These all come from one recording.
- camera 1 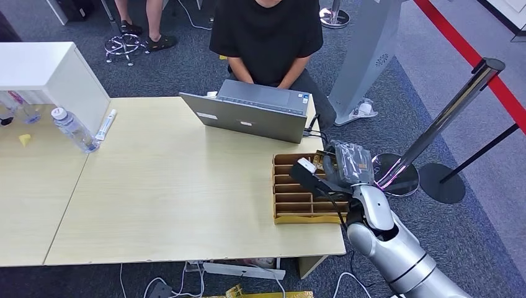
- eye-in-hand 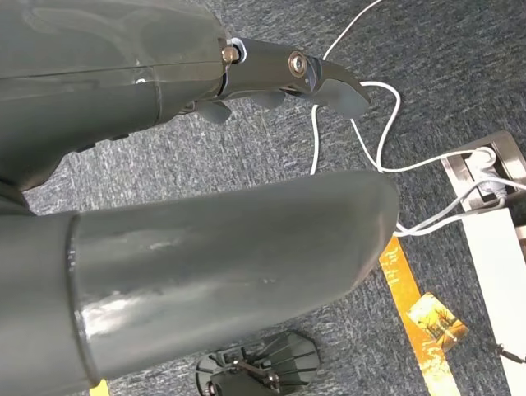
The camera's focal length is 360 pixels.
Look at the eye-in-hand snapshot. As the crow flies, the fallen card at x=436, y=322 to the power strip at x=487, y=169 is 26.1 centimetres.
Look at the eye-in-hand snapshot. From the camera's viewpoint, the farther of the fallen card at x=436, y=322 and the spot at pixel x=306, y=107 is the spot at pixel x=306, y=107.
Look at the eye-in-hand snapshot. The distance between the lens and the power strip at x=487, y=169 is 56.6 centimetres.
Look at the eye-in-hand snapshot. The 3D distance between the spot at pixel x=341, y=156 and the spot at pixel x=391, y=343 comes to 33.0 centimetres.
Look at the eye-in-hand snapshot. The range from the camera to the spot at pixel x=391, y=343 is 57.7 centimetres.
